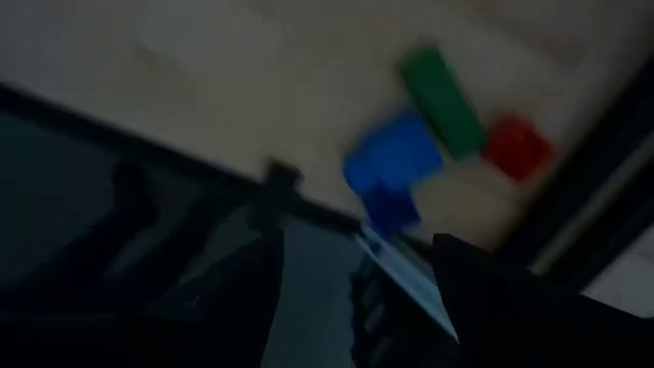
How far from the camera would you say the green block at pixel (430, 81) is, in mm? That's 195 mm.
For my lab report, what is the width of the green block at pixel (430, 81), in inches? 1.0 in
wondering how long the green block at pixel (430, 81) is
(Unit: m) It comes to about 0.074 m.
